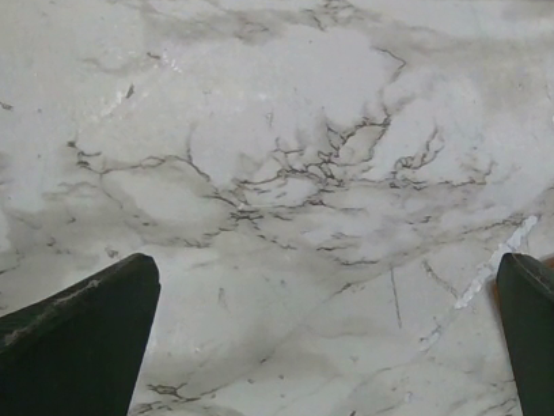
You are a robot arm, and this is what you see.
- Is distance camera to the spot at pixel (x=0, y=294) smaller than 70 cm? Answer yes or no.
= yes
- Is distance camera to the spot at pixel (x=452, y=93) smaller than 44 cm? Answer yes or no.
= yes
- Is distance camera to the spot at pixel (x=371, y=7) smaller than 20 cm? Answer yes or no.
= no
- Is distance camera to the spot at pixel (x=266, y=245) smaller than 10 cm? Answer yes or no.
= no
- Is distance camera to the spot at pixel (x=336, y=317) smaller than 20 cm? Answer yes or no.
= no
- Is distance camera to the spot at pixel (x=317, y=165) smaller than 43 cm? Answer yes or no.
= yes
